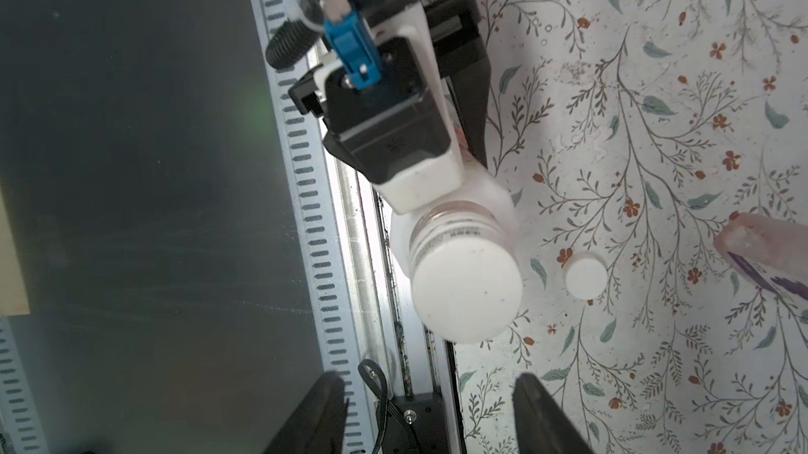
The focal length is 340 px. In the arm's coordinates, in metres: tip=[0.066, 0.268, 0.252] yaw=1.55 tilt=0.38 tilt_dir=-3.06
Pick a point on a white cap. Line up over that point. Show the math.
White cap: pixel (587, 277)
Where the gripper would land: (440, 233)
Offset right in the picture ≈ 0.139 m
Offset up in the picture ≈ -0.036 m
Picture right, in the arm's axes = (cos(yaw), sin(yaw)) = (cos(1.55), sin(1.55)) = (0.021, 1.000)
Picture up, in the arm's axes = (-sin(yaw), cos(yaw)) = (-1.000, 0.021)
Move = offset right × picture right + offset up × picture up = 0.139 × (0.021, 1.000) + (-0.036) × (-1.000, 0.021) = (0.039, 0.138) m
Goal = tip + move = (0.066, 0.268) + (0.039, 0.138) = (0.105, 0.406) m
Distance to move = √(0.039² + 0.138²) = 0.143 m
Lined up already (within 0.02 m)? 0.143 ≥ 0.02, so no
